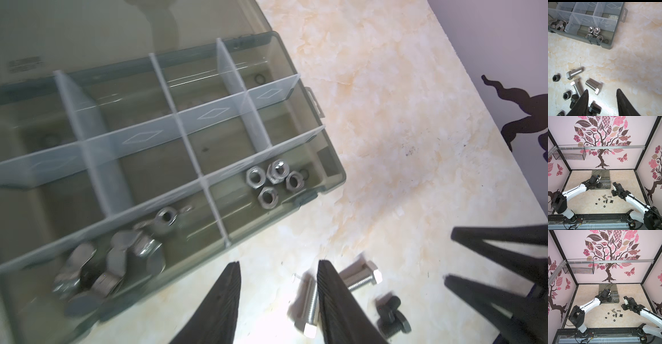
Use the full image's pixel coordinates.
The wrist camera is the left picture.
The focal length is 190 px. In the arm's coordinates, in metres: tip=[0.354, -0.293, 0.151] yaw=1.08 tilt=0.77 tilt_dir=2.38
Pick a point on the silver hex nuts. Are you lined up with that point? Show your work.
Silver hex nuts: at (273, 174)
Where the gripper would land if lowered vertically: (244, 243)
Error right in the picture ≈ 0.029 m
Error up in the picture ≈ 0.073 m
Picture right, in the arm's axes = (cos(yaw), sin(yaw)) = (cos(1.08), sin(1.08)) = (0.471, 0.882)
Picture up, in the arm's axes = (-sin(yaw), cos(yaw)) = (-0.882, 0.471)
Move = error right × picture right + error up × picture up = 0.029 × (0.471, 0.882) + 0.073 × (-0.882, 0.471) = (-0.051, 0.060) m
New position = tip + move = (0.354, -0.293) + (-0.051, 0.060) = (0.303, -0.233) m
Distance to move = √((-0.051)² + 0.060²) = 0.079 m
Lined up (within 0.02 m)? 0.079 ≥ 0.02, so no
